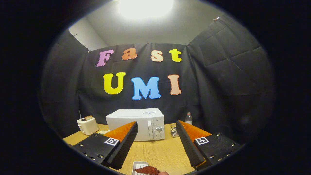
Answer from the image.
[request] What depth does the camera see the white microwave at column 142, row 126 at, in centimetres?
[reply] 44.1
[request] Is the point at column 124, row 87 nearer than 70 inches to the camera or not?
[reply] yep
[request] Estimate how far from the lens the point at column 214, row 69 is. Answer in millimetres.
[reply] 575
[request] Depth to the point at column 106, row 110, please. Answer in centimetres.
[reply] 80.5
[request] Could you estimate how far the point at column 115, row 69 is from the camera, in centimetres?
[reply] 91.5
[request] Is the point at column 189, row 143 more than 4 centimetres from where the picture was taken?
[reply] yep
